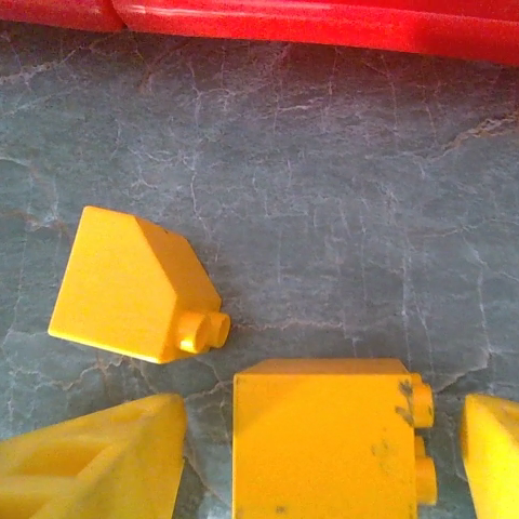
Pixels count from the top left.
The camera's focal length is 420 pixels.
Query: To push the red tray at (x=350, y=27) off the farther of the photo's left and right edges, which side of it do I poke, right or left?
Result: right
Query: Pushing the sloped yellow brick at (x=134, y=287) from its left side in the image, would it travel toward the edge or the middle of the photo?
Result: the middle
